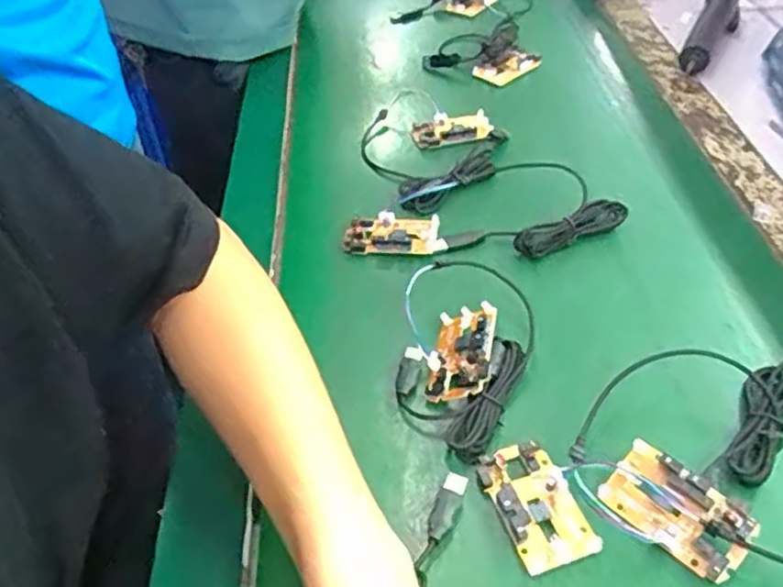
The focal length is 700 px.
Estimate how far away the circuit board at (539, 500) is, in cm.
40.5
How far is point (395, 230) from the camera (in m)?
0.58
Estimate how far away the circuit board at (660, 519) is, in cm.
39.7
